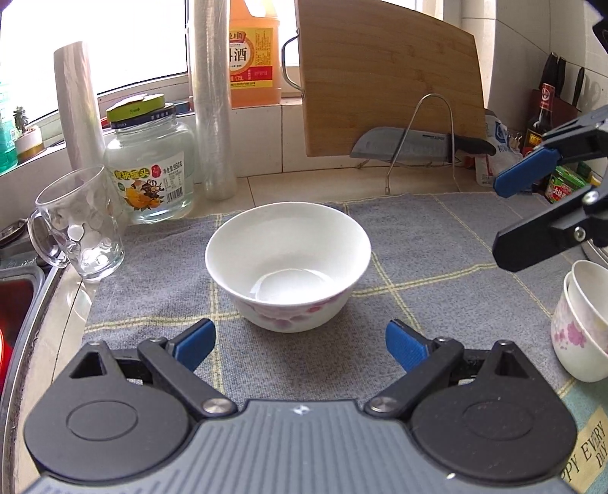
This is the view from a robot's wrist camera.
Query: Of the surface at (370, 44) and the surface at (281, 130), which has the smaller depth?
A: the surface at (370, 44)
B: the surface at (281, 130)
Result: A
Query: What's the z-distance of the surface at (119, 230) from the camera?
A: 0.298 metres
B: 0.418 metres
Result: A
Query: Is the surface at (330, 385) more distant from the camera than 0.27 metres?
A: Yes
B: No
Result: B
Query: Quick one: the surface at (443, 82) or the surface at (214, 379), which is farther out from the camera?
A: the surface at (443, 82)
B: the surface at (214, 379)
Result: A
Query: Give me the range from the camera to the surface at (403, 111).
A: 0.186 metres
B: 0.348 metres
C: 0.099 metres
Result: B
